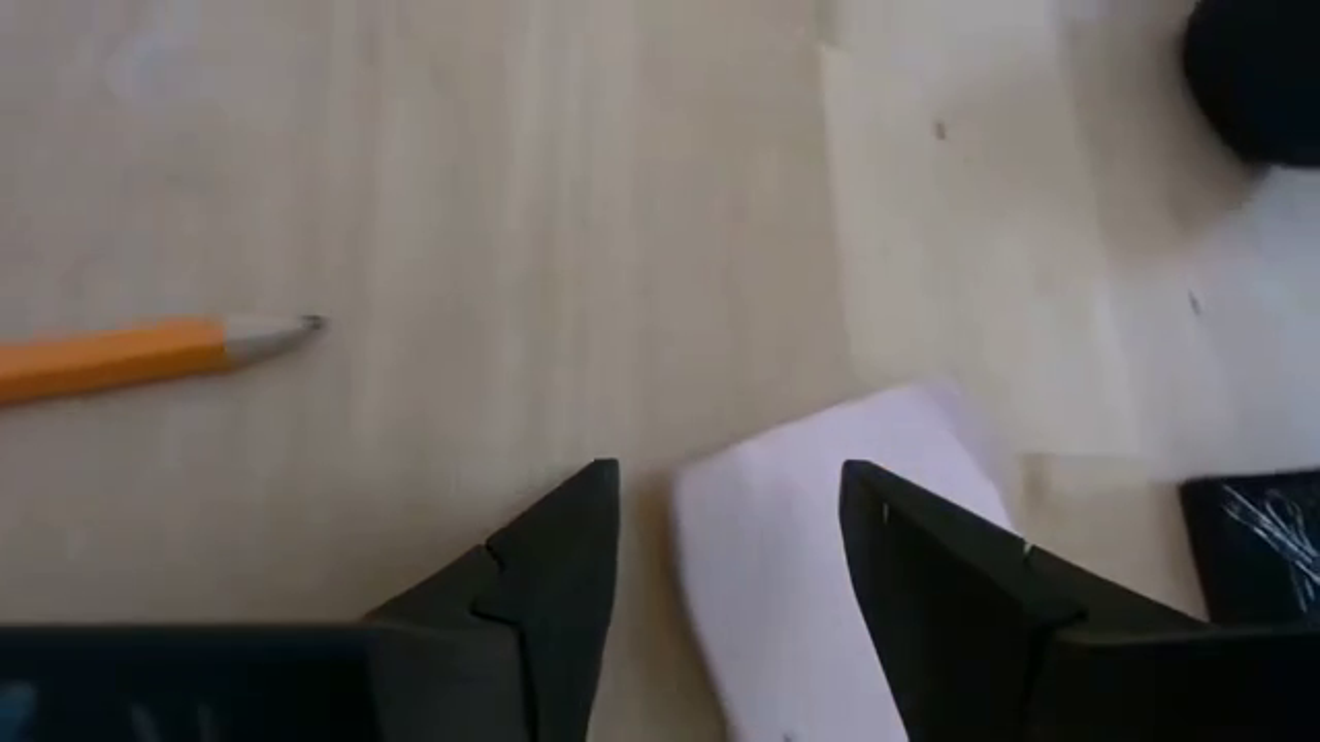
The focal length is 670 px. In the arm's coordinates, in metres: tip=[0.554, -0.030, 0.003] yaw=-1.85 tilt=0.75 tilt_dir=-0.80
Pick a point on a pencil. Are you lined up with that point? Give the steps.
Pencil: pixel (186, 347)
Going straight down, the gripper lands at: (725, 487)
Offset right in the image ≈ -0.076 m
Offset up in the image ≈ 0.012 m
Image right, in the arm's axes = (cos(yaw), sin(yaw)) = (cos(-1.85), sin(-1.85)) = (-0.276, -0.961)
Image up, in the arm's axes = (-sin(yaw), cos(yaw)) = (0.961, -0.276)
Move = offset right × image right + offset up × image up = -0.076 × (-0.276, -0.961) + 0.012 × (0.961, -0.276) = (0.033, 0.070) m
Target = tip + move = (0.554, -0.030) + (0.033, 0.070) = (0.587, 0.040) m
Length of the move = √(0.033² + 0.070²) = 0.077 m
Lined up (within 0.02 m)? 0.077 ≥ 0.02, so no
